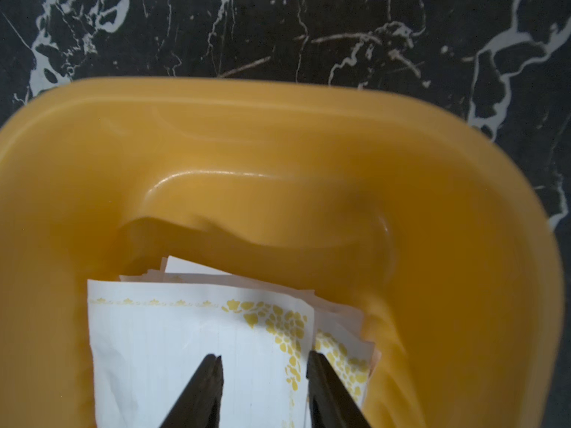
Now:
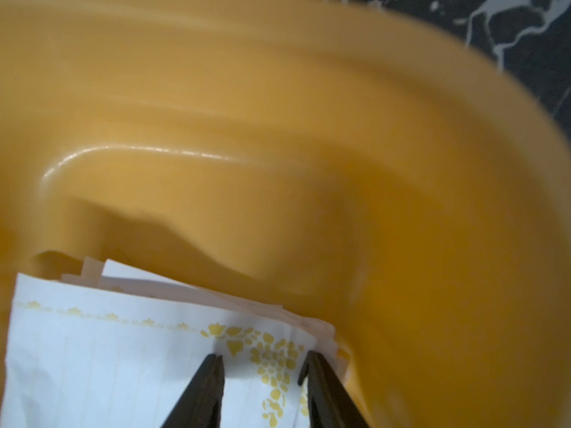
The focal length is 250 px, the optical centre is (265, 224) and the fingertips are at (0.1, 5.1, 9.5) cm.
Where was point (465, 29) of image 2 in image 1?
[473, 64]
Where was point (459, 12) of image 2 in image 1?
[466, 52]
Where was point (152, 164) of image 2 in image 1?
[222, 182]
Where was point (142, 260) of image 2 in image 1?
[209, 255]
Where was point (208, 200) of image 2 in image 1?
[261, 208]
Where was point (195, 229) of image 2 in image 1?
[251, 230]
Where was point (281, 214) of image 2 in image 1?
[318, 219]
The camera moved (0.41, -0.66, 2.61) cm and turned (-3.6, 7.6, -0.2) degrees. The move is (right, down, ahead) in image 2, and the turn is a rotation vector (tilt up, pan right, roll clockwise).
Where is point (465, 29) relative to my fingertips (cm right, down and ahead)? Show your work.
Same point in image 1: (473, 64)
Lens distortion: small
Corrected for the turn = (473, 64) rotated by (3.6, -7.6, 0.2) degrees = (430, 58)
Disparity in x = 430 − 465 = -35 px
Pixels from centre = 430 − 265 = 165 px
Depth = (focal length × move right − pixels from centre × move ahead) ÷ disparity = (250 × 0.41 − 165 × 2.61) ÷ (-35) = (102.5 − 430.65) ÷ (-35) = -328.15 ÷ (-35) = 9.4 cm
Right of the camera ≈ 7.6 cm
Down from the camera ≈ -6.9 cm
Offset = (right, down, depth) − fingertips = (7.6, -6.9, 9.4) − (0.1, 5.1, 9.5) = (7.5, -12.0, -0.1) cm
Between the fingers? no
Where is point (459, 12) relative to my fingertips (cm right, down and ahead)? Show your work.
Same point in image 1: (466, 52)
Lens distortion: small
Corrected for the turn = (466, 52) rotated by (3.6, -7.6, 0.2) degrees = (424, 46)
Disparity in x = 424 − 459 = -35 px
Pixels from centre = 424 − 265 = 159 px
Depth = (focal length × move right − pixels from centre × move ahead) ÷ disparity = (250 × 0.41 − 159 × 2.61) ÷ (-35) = (102.5 − 414.99) ÷ (-35) = -312.49 ÷ (-35) = 8.9 cm
Right of the camera ≈ 7.0 cm
Down from the camera ≈ -7.1 cm
Offset = (right, down, depth) − fingertips = (7.0, -7.1, 8.9) − (0.1, 5.1, 9.5) = (6.9, -12.2, -0.6) cm
Between the fingers? no
